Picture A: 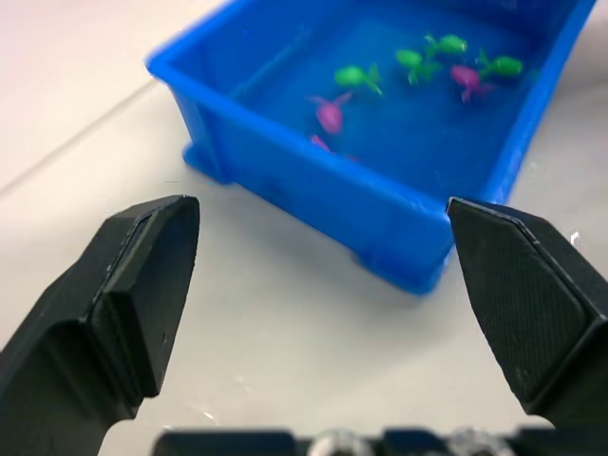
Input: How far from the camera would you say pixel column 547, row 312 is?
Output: Approximately 6.3 cm.
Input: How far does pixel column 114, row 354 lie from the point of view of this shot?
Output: Approximately 6.0 cm.
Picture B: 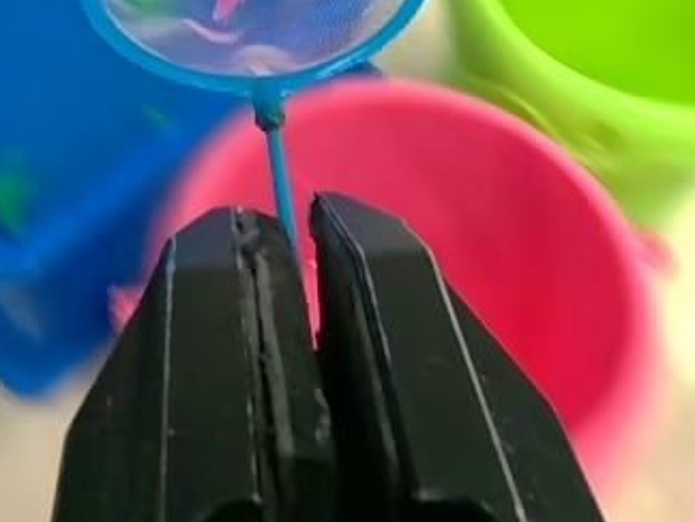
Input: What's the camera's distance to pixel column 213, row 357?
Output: Approximately 6.5 cm.
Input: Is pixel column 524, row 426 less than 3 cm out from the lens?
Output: No.
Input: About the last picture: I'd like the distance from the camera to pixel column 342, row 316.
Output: Approximately 7.3 cm.
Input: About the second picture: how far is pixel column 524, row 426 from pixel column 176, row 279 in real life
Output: Approximately 3.0 cm.
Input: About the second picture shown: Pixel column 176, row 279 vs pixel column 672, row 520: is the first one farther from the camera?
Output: No.
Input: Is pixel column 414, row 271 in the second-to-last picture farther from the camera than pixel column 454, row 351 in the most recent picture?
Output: Yes.
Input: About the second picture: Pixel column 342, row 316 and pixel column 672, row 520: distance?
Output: Approximately 23.0 cm.
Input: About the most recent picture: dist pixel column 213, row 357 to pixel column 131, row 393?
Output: Approximately 0.7 cm.
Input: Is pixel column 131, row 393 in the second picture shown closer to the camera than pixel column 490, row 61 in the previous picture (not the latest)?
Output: Yes.
